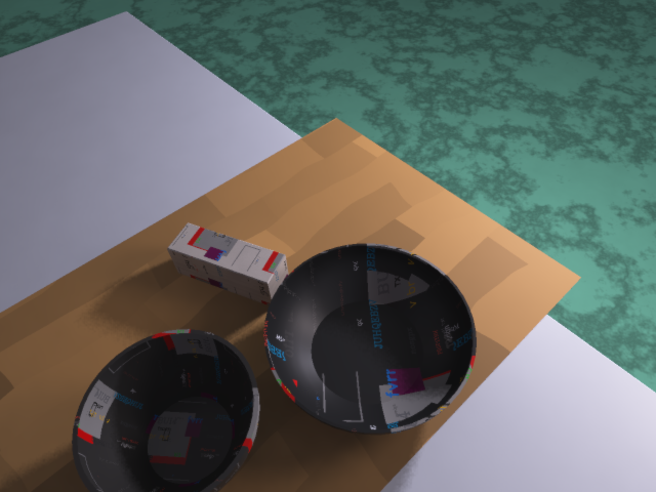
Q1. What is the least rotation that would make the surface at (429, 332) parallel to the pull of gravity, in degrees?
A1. 53

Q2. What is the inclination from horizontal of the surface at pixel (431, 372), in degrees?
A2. 37

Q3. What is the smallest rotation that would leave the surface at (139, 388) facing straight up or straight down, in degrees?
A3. 63

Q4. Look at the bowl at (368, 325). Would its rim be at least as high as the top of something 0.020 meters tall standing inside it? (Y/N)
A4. Y

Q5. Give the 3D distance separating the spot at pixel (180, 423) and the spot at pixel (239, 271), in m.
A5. 0.118

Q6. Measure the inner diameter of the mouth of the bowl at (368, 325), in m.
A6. 0.144

